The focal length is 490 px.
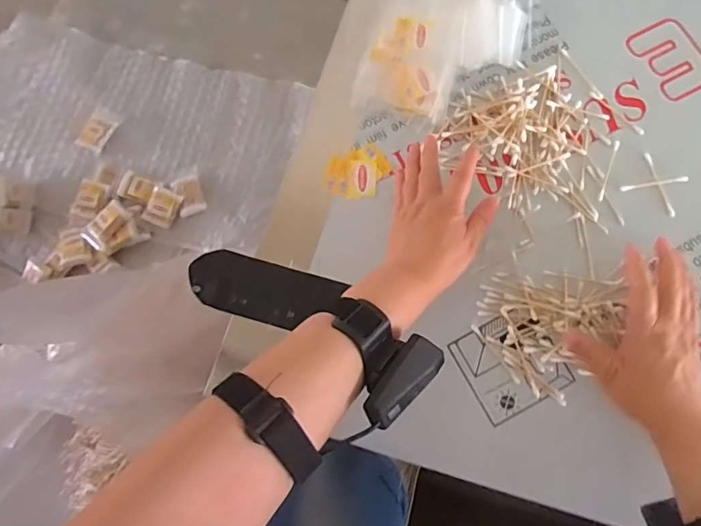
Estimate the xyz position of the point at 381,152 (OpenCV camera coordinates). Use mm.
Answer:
(36, -119, 523)

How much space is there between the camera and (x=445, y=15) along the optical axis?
0.524 m

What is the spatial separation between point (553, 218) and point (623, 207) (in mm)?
74

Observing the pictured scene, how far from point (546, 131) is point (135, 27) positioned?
99.3cm

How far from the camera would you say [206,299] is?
0.528 meters

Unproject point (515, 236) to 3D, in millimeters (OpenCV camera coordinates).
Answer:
(171, -28, 482)

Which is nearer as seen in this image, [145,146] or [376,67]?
[376,67]

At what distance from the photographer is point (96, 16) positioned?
1.130 meters

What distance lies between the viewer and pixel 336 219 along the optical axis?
52.0 cm

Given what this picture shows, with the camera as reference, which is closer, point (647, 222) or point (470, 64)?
point (647, 222)

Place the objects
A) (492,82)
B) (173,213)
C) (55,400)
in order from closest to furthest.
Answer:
(55,400)
(492,82)
(173,213)

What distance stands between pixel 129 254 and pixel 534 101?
32.85 inches

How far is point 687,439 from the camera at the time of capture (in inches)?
14.01

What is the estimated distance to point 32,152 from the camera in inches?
43.34

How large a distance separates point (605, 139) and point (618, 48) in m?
0.114

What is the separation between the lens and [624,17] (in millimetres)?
503

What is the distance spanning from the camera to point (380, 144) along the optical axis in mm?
525

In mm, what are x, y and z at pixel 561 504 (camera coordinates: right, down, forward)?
(194, 221, 430)

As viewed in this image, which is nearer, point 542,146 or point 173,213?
point 542,146

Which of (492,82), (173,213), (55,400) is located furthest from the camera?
(173,213)

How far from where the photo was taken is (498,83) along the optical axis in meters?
0.507

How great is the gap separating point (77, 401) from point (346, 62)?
16.13 inches

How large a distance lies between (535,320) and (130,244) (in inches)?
32.54
